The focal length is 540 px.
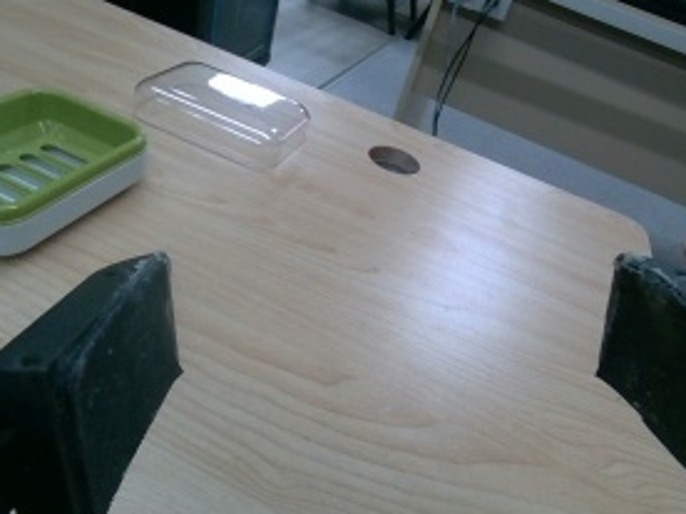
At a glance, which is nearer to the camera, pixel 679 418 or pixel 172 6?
pixel 679 418

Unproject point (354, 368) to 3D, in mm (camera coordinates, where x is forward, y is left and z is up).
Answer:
(285, -6, -59)

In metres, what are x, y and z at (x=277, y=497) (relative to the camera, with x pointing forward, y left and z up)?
(0.221, 0.027, -0.099)

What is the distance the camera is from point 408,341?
0.310 metres

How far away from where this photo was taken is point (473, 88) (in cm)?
149.8

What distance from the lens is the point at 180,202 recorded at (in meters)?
0.363

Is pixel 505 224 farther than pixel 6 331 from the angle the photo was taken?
Yes

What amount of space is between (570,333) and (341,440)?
0.599 ft

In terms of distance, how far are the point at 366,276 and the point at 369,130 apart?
0.221 m

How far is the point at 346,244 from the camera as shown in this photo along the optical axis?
0.367 m

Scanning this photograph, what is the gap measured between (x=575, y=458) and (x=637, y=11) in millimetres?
1353

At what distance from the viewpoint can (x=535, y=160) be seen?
155.4 centimetres

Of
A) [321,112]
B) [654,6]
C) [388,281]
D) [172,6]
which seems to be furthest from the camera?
[172,6]

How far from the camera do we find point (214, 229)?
1.141 feet

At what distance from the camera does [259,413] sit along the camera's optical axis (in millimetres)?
250

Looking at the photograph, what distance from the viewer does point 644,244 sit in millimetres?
466

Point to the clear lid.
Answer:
(222,115)

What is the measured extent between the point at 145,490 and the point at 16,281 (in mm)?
138
